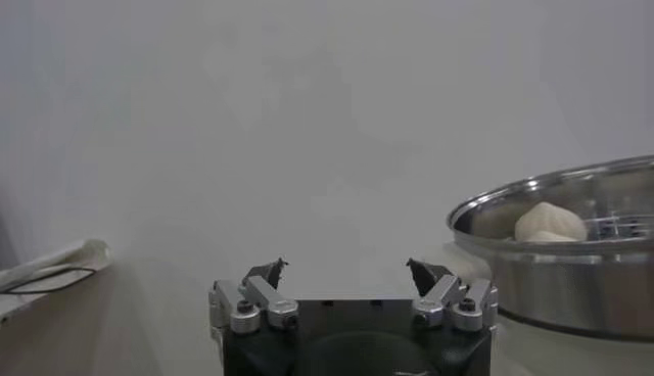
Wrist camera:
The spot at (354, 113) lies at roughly 25.9 inches from the camera.
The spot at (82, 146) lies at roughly 26.1 inches from the camera.
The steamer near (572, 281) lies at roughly 9.8 inches from the camera.
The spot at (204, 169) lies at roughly 26.3 inches from the camera.
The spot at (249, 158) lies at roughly 26.2 inches from the camera.
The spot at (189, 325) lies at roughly 28.0 inches from the camera.
